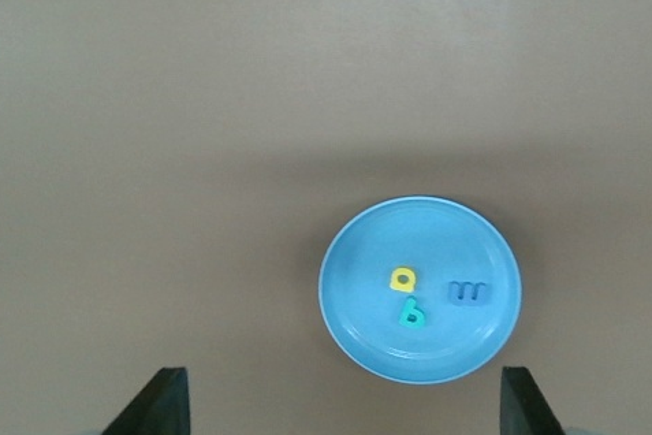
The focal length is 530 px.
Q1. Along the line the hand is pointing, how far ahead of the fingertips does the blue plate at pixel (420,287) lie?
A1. 36.7 centimeters

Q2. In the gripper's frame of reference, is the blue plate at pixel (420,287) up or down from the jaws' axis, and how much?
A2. Down 8.1 centimeters

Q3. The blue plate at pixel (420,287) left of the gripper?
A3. No

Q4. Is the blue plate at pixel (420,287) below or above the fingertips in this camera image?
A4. Above

